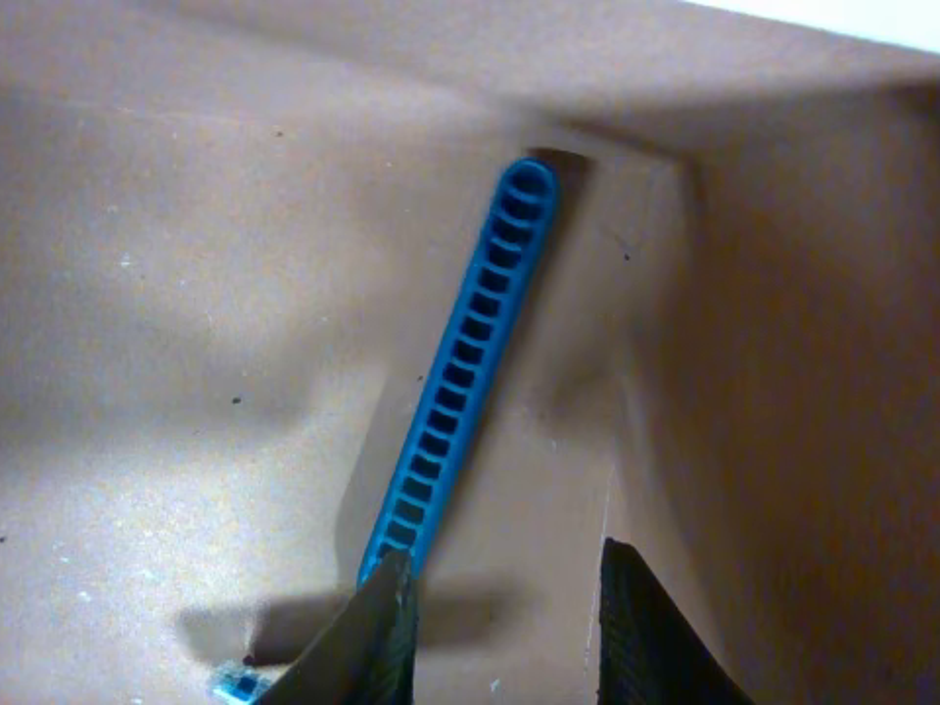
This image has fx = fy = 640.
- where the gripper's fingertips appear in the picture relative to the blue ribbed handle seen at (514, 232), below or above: below
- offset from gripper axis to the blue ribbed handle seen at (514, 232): right by 6 millimeters; up by 41 millimeters
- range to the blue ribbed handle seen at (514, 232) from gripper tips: 63 millimeters
